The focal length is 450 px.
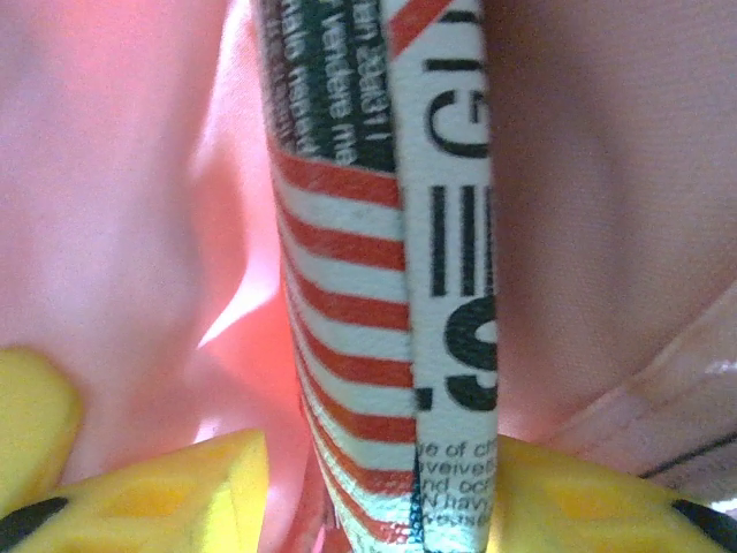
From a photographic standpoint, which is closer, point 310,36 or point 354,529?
point 310,36

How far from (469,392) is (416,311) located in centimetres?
1.5

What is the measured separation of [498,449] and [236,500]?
0.046 m

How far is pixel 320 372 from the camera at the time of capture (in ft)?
0.238

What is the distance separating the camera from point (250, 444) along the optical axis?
3.27 inches

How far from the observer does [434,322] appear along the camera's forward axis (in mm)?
64

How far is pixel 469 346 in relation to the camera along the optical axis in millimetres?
64

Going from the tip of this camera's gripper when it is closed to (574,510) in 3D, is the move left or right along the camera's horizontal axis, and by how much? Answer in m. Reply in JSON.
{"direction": "right", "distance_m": 0.032}

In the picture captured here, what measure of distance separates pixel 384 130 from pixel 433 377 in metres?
0.035

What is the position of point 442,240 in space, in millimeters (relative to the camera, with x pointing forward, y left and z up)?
(61, -10, 5)

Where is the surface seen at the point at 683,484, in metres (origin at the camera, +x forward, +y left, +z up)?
(0.086, -0.061, -0.039)

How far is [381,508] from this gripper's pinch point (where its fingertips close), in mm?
20

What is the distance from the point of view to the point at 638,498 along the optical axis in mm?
65

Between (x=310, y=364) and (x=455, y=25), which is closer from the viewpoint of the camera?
(x=455, y=25)

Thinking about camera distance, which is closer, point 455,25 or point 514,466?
point 455,25

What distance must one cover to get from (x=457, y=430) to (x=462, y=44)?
0.053 metres

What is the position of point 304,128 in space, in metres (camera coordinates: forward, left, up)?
(0.061, 0.009, 0.020)

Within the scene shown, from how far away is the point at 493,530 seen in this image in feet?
0.253

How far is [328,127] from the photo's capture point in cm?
5.9

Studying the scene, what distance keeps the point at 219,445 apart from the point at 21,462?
0.030 meters

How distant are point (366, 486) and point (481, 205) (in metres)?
0.048

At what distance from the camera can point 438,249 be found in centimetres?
6.1

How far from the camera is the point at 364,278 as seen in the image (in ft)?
0.210

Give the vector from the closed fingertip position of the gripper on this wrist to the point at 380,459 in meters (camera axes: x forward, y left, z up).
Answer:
(-0.022, -0.001, 0.008)
